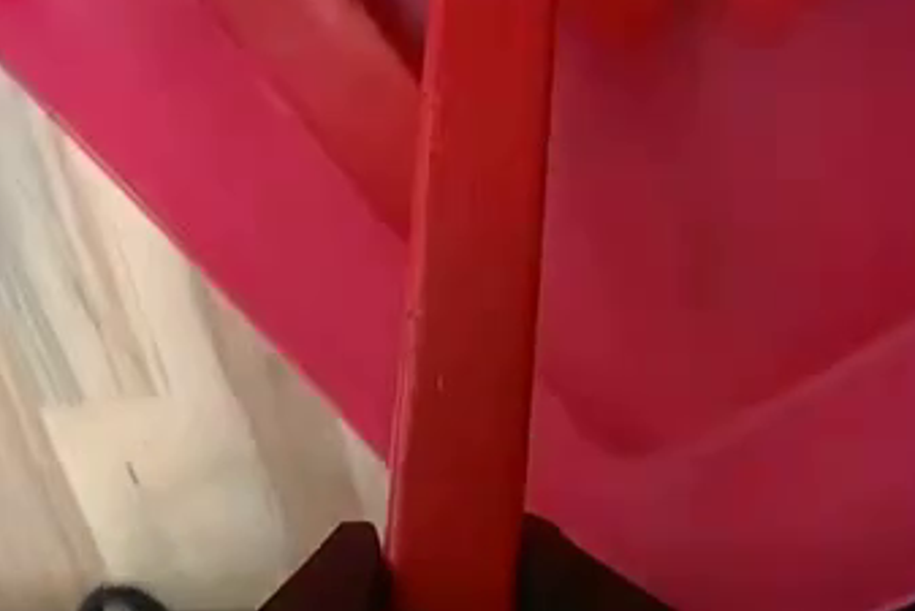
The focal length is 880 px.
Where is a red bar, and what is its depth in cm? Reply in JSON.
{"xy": [460, 446], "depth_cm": 9.2}
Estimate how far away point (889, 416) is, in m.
0.20
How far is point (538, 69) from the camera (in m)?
0.09
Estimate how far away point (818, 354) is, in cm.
19.6
